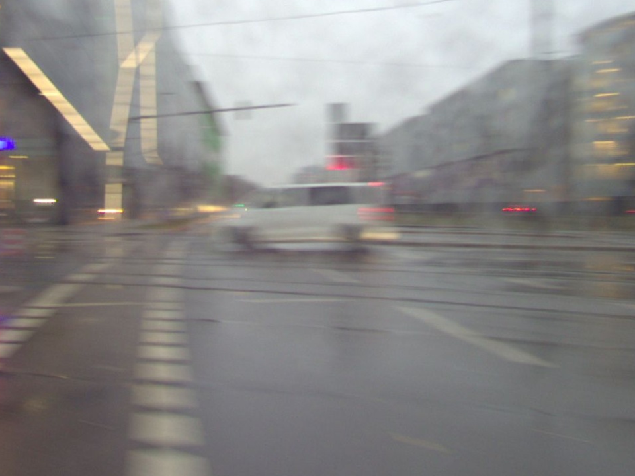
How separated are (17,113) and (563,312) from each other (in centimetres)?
3758

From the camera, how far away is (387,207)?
1833 cm

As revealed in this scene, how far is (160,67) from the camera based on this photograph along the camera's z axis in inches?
2803

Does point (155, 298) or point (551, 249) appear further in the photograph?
point (551, 249)

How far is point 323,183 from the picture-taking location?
1876cm

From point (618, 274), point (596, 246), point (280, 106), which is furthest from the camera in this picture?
point (280, 106)

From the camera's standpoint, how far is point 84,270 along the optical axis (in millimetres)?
13578

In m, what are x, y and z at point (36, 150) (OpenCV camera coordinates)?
(-17.01, -5.12, 38.22)

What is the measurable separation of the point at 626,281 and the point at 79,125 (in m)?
32.8

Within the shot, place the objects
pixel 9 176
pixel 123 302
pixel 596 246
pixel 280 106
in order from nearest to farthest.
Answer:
1. pixel 123 302
2. pixel 596 246
3. pixel 280 106
4. pixel 9 176

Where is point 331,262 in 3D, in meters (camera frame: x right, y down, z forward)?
(0.35, 0.65, 18.66)

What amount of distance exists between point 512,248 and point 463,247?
1.42 metres

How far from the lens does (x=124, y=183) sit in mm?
29392

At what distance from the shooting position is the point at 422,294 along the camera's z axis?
33.8ft

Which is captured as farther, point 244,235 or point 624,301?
point 244,235

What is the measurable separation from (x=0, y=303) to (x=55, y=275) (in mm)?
3906

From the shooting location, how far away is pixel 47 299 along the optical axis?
9.54 m

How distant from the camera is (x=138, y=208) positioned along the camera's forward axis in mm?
57300

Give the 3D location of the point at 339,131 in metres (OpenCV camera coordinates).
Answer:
(0.99, -5.01, 31.90)

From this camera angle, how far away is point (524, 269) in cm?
1449

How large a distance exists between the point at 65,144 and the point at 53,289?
87.7ft

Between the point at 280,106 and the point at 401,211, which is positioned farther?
the point at 280,106

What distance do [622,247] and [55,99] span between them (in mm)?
26924
